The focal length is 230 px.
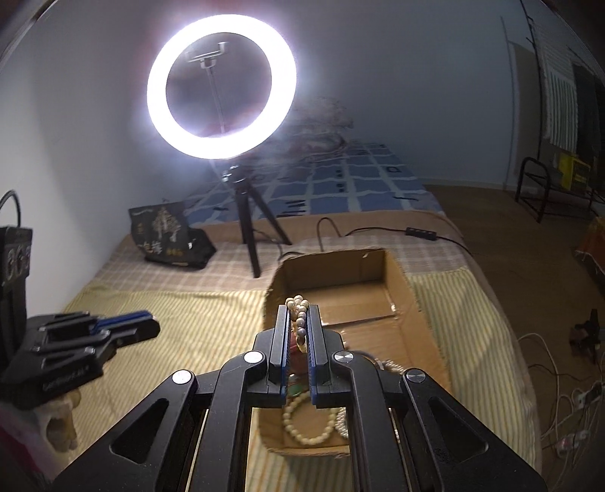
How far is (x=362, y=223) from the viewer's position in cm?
51.9

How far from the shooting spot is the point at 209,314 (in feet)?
1.16

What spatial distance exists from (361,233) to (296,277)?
205 mm

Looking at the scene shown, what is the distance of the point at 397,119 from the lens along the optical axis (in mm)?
1281

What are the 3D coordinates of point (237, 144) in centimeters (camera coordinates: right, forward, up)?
(-9.8, 34.5, 17.5)

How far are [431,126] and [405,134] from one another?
0.709 ft

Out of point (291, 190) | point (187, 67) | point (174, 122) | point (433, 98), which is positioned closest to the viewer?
point (187, 67)

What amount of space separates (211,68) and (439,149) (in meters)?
1.64

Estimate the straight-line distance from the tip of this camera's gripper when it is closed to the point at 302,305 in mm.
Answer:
8

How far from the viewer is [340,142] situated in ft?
3.33

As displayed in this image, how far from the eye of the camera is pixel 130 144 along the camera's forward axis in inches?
24.79

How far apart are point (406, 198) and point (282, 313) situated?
64.3 cm

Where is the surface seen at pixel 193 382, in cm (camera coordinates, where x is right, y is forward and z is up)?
(-3.4, 6.2, -4.3)

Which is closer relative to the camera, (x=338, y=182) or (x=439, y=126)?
(x=338, y=182)

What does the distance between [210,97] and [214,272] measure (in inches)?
13.07

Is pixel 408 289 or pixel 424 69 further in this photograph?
pixel 424 69

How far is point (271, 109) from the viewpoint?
1.000 ft

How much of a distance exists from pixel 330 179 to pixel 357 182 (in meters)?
0.11

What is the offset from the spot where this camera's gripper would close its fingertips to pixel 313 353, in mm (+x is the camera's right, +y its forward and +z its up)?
(5, -47, -2)

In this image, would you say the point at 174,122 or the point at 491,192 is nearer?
the point at 174,122

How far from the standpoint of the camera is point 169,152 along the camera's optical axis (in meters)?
0.86

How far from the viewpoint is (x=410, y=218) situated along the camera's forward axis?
0.51m

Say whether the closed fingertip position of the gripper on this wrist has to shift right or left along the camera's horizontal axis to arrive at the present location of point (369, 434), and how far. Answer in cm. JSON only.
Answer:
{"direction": "right", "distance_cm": 1.7}

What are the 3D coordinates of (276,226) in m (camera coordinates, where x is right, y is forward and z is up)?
(-0.044, 0.477, 0.051)

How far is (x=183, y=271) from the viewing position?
0.47 meters

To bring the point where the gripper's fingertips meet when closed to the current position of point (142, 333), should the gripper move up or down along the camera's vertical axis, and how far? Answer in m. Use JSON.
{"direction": "down", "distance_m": 0.026}

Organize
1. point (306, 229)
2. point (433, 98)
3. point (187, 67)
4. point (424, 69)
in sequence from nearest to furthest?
point (187, 67)
point (306, 229)
point (424, 69)
point (433, 98)
